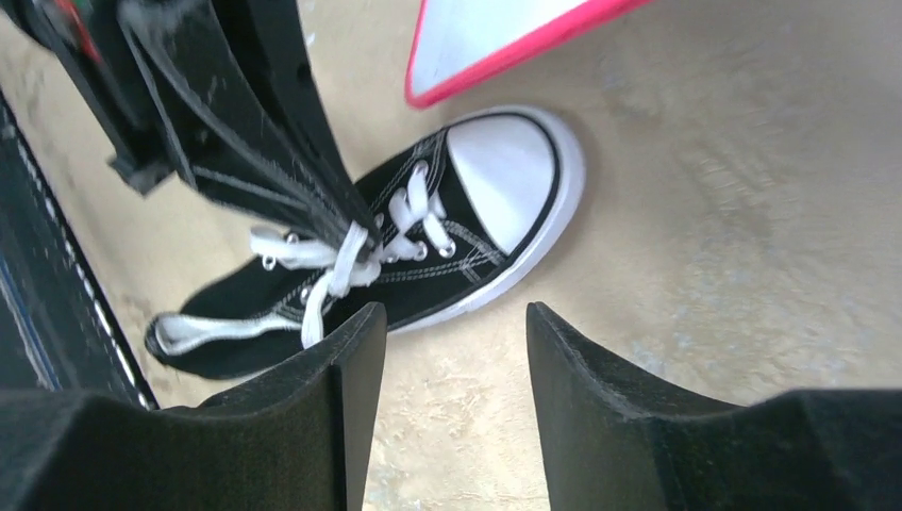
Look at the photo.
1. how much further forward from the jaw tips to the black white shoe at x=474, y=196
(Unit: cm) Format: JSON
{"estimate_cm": 8.1}
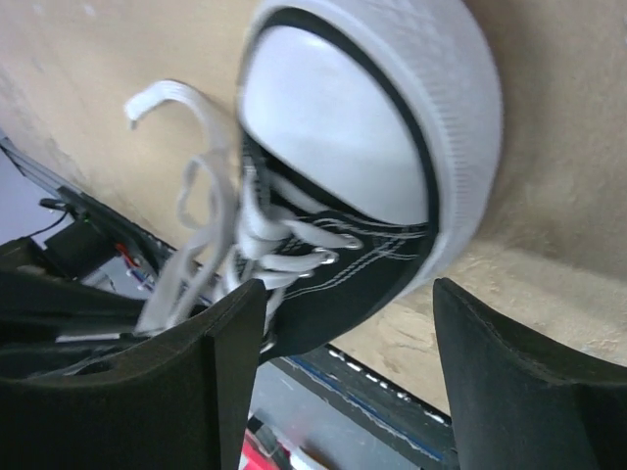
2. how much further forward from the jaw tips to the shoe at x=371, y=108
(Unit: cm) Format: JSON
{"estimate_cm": 0.6}
